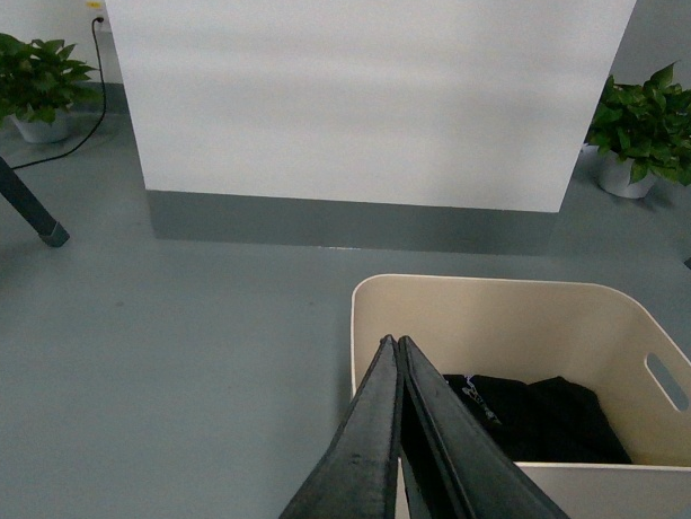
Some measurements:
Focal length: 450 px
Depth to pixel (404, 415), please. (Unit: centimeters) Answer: Approximately 8.1 cm.
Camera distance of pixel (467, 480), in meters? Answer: It's about 0.061 m away.
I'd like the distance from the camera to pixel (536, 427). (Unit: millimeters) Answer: I'd estimate 590 mm.
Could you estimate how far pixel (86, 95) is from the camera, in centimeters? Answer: Close to 145.2 cm.
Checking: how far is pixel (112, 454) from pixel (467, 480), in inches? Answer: Estimated: 25.8 in.
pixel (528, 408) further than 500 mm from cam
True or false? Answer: True.
